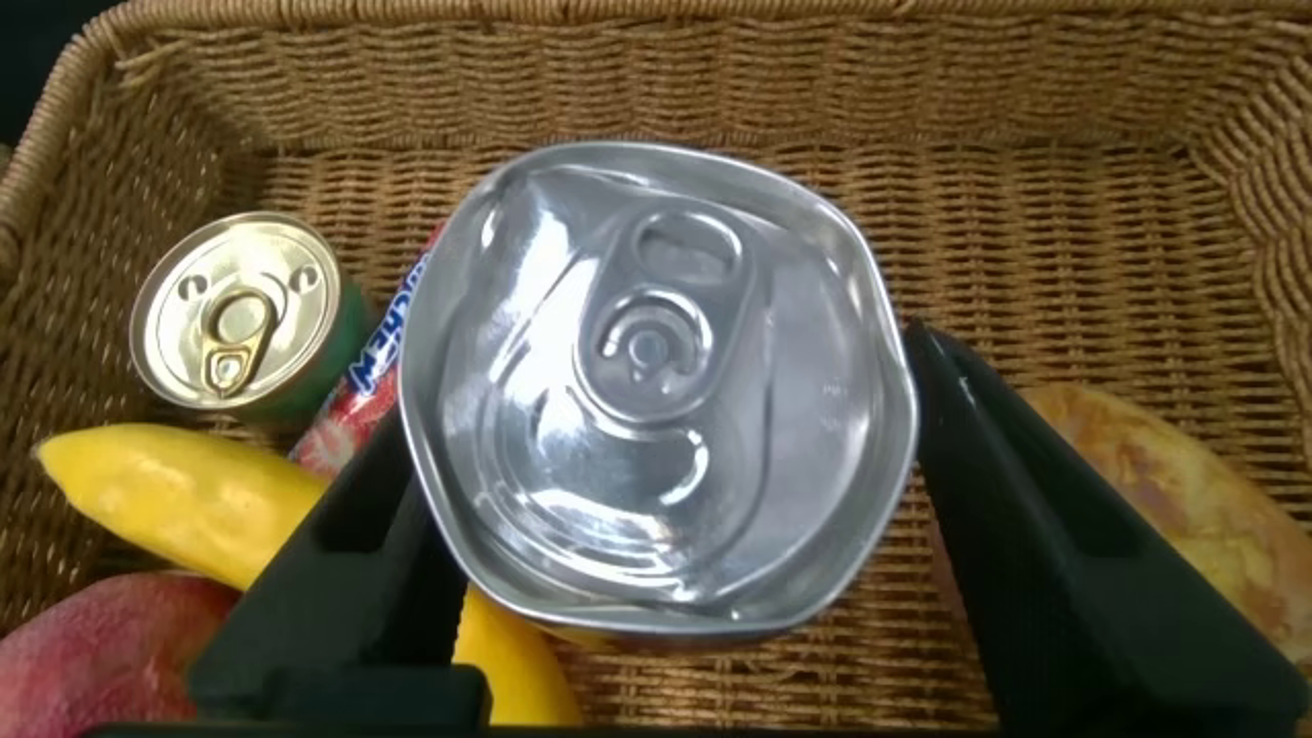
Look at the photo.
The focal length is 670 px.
In the real world, how wide is the can at [253, 320]?

6.8 centimeters

what depth is the can at [253, 320] at

20.5 centimeters

